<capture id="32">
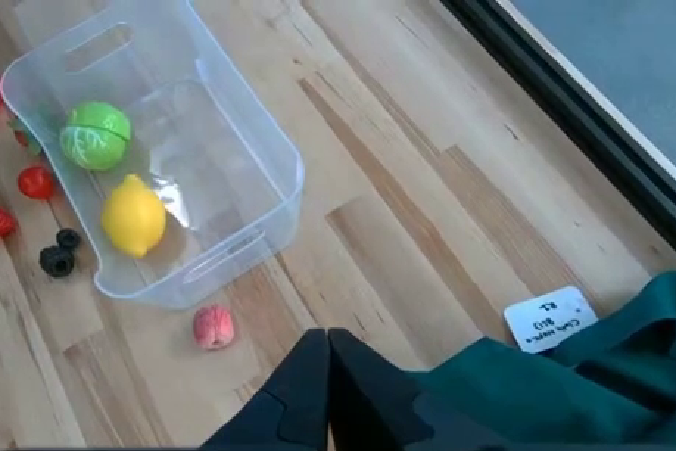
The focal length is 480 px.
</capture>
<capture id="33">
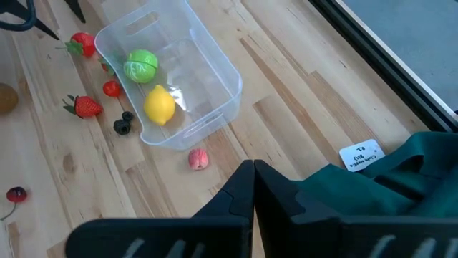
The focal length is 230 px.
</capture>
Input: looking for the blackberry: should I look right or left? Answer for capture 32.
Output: left
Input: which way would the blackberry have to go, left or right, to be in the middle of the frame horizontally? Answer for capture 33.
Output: right
